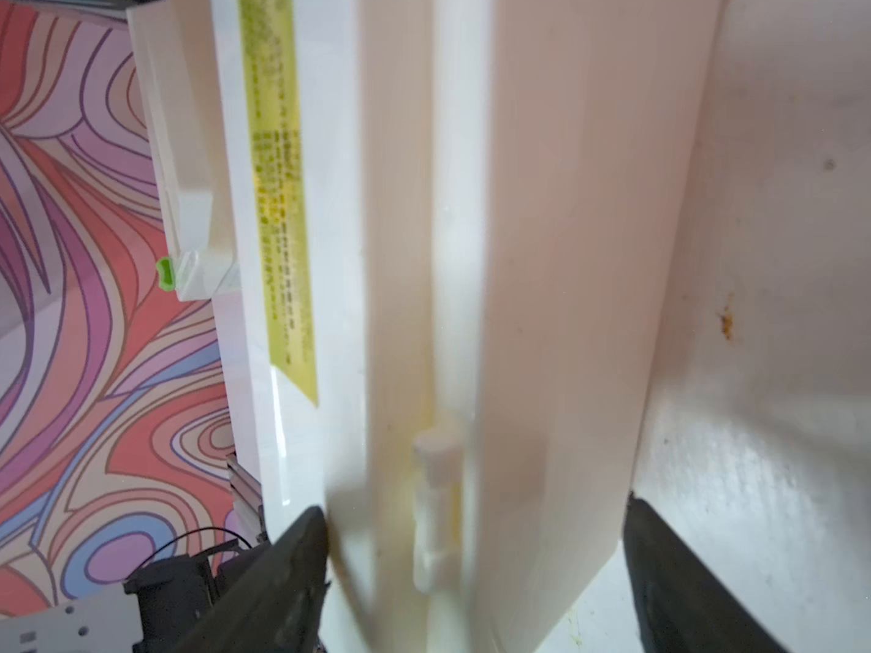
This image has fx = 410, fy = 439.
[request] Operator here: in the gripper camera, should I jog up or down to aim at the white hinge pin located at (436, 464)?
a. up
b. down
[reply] a
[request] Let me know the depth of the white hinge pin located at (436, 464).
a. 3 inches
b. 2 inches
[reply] a
